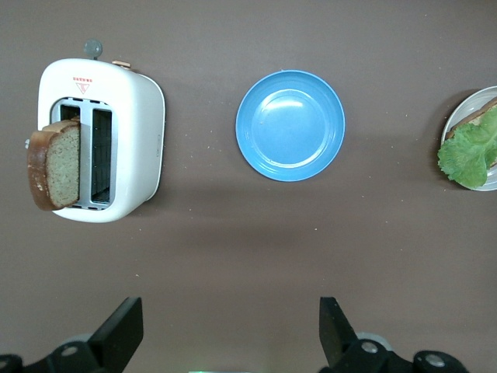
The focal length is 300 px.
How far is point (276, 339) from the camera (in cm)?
66.8
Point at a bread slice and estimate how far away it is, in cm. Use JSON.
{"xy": [54, 145], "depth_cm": 34.8}
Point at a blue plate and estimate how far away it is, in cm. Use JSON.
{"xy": [290, 118], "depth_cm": 55.7}
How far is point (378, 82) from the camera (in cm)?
55.6
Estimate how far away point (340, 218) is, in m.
0.612
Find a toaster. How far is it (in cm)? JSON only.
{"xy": [118, 104], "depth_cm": 39.3}
